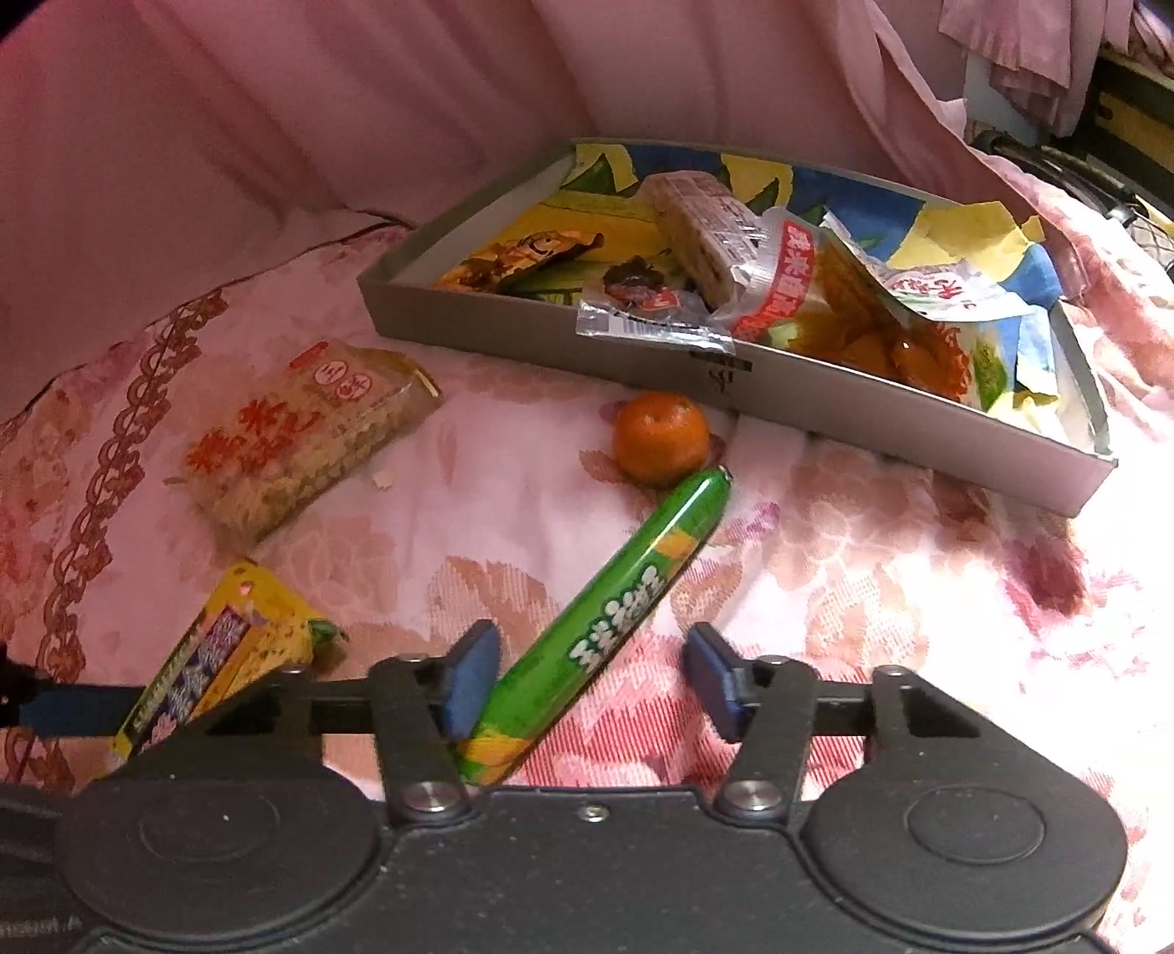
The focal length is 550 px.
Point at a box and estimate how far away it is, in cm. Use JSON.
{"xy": [858, 409], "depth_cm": 18.3}
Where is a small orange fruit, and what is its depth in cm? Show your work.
Position in the image: (662, 432)
Endpoints: (613, 439), (709, 439)
Apparent size = 709 - 613 = 96 px
Physical size ≈ 3.4 cm
Distance = focal length · physical size / apparent size = 550 · 3.4 / 96 = 19.5 cm
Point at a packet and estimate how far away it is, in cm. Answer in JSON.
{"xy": [315, 419], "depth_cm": 19.9}
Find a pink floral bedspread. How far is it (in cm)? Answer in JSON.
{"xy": [850, 561], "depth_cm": 17.3}
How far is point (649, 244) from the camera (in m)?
0.31
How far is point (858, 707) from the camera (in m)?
0.09
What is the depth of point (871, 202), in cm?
31.1
